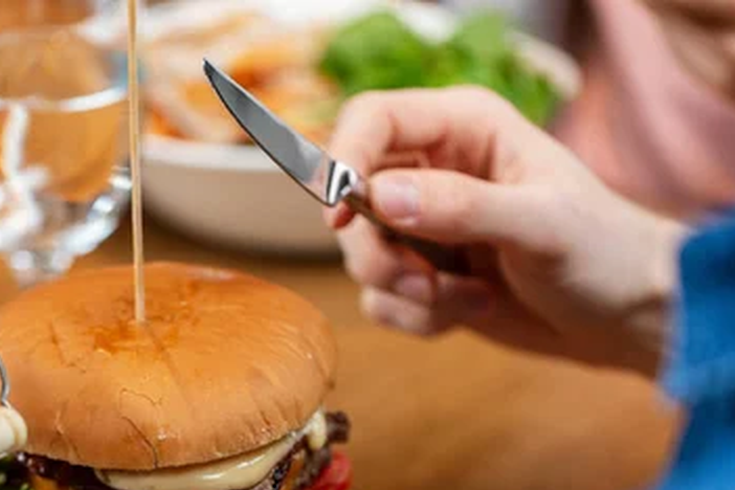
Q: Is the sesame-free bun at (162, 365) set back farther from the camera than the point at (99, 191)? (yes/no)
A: No
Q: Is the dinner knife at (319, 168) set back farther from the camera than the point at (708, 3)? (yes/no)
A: No
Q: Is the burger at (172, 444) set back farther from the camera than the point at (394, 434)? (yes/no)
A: No
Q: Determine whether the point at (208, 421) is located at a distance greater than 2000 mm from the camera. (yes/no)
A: No
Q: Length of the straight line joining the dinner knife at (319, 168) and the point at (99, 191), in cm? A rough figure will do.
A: I'd say 16 cm.
